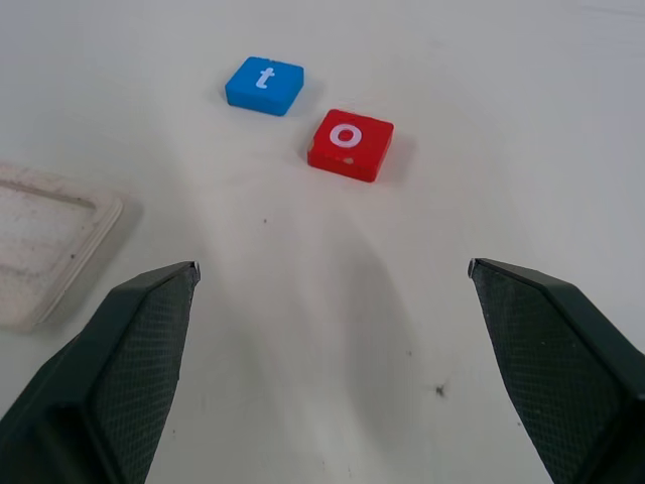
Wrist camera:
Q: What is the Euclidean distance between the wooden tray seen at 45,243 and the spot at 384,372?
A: 13.2cm.
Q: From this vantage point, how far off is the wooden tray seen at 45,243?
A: 14.8cm.
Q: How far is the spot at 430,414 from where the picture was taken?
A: 12.0cm.
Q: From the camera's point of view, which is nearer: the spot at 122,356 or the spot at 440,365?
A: The spot at 122,356.
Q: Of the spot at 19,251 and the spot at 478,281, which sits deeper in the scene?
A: The spot at 19,251.
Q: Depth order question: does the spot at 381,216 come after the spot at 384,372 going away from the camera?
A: Yep.
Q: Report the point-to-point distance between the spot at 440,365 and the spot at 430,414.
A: 1.6cm.
